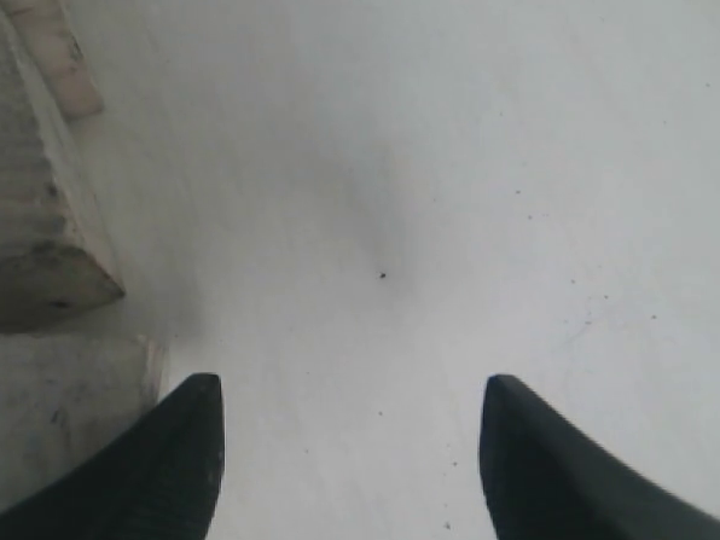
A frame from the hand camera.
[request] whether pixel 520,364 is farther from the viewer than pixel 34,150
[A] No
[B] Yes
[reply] [B] Yes
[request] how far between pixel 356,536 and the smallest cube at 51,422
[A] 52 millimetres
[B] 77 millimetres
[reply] [B] 77 millimetres
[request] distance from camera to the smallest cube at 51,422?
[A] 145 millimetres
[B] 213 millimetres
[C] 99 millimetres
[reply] [C] 99 millimetres
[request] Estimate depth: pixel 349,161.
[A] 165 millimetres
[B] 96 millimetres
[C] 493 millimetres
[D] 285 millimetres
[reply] [A] 165 millimetres
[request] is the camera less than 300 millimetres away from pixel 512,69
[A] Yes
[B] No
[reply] [A] Yes
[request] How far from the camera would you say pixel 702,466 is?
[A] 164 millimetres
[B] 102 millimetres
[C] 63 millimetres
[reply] [A] 164 millimetres
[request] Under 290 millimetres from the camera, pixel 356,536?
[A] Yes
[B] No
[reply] [A] Yes
